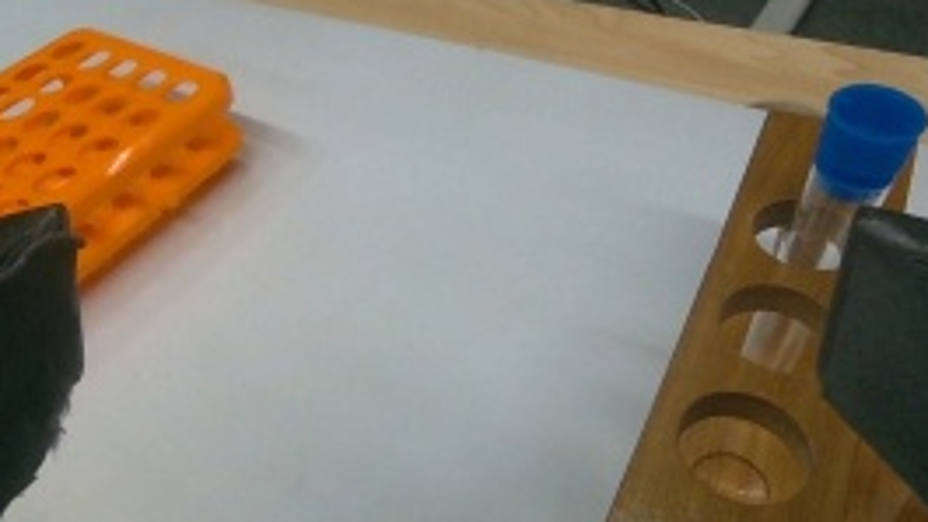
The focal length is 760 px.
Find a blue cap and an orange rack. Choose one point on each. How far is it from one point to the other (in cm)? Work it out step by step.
Blue cap: at (873, 113), depth ≈ 14.0 cm
Orange rack: at (96, 131), depth ≈ 32.7 cm
Difference in the image plane ≈ 21.1 cm
Depth difference = 32.7 - 14.0 = 18.7 cm
Straight-line distance = √(difference in the image plane² + depth difference²) = √(21.1² + 18.7²) = 28.2 cm
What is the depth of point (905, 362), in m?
0.074
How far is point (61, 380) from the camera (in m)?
0.079
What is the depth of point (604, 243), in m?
0.294
